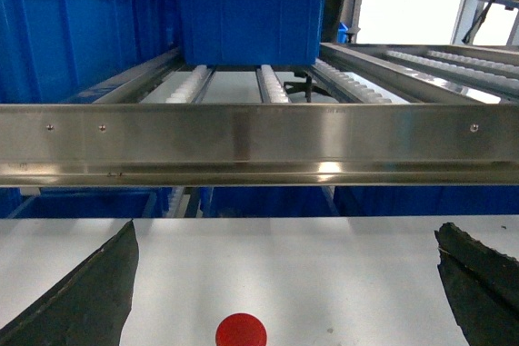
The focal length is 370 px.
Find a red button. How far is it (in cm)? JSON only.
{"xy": [242, 337], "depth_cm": 26.9}
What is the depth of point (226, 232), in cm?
47.1
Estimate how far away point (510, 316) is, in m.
0.076
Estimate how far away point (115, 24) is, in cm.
65.2
